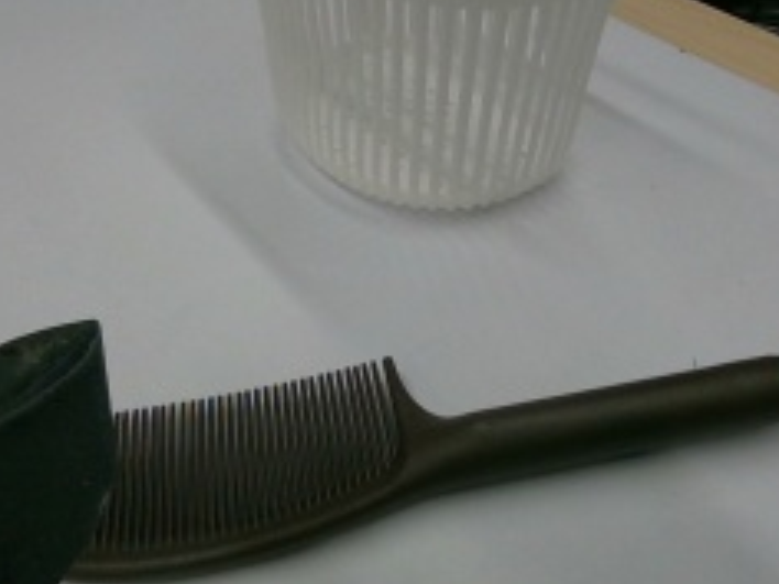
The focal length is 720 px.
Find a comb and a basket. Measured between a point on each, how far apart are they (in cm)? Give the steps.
Comb: pixel (255, 470), depth ≈ 18.5 cm
Basket: pixel (437, 4), depth ≈ 20.0 cm
Offset in the image plane ≈ 13.5 cm
Depth offset = 20.0 - 18.5 = 1.5 cm
Total distance = sqrt(offset in the image plane^2 + depth offset^2) = sqrt(13.5^2 + 1.5^2) = 13.6 cm
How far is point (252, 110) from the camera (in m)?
0.314
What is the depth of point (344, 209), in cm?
26.7
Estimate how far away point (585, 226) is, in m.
0.262
